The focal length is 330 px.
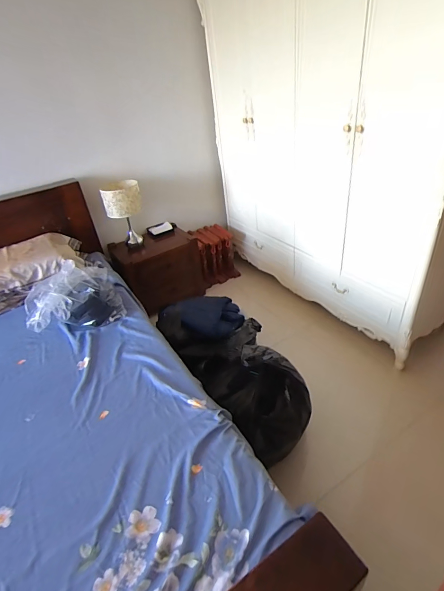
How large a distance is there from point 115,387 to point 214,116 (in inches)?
83.43

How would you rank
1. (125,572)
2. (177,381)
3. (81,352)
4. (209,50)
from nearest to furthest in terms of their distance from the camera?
(125,572)
(177,381)
(81,352)
(209,50)

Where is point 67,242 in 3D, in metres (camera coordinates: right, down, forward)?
(-0.970, -0.334, 2.069)

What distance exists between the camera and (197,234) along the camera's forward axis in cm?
280.6

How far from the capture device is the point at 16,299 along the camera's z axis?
5.760 feet

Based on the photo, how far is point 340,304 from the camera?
2046 mm

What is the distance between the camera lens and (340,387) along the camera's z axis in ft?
6.330

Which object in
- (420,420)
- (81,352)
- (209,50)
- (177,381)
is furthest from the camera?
(209,50)

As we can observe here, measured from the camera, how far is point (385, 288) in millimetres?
1756

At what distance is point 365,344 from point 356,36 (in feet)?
4.987

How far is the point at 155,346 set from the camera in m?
1.452

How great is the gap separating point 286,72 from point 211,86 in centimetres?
82.5

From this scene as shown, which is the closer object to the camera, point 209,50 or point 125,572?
point 125,572

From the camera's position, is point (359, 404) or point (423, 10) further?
point (359, 404)

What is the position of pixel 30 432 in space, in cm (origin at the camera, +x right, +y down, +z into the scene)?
(-64.7, 46.4, 111.3)

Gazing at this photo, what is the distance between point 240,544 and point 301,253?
174.1 centimetres

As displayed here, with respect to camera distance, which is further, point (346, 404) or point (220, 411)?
point (346, 404)

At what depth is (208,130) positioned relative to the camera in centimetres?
255.4

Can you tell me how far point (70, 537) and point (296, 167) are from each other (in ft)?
6.325

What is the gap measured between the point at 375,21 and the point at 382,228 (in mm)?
827

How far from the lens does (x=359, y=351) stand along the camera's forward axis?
1.963m

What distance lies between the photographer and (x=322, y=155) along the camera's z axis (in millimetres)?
1728

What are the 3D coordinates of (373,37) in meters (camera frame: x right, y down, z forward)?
(0.590, -1.009, 1.286)
